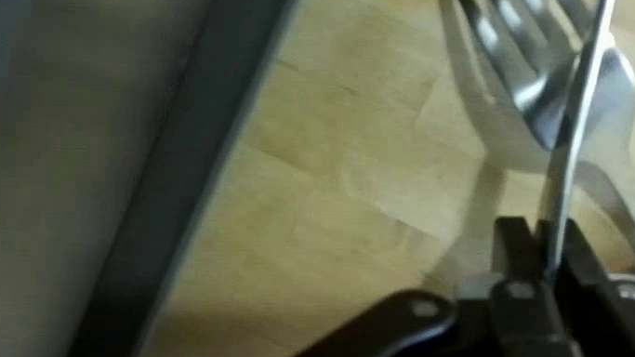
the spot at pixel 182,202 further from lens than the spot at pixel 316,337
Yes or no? no
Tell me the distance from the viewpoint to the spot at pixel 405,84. 17.5cm
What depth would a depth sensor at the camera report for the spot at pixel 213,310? 19.5cm
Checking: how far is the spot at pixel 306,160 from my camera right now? 18.3cm
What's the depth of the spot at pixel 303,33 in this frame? 17.8cm
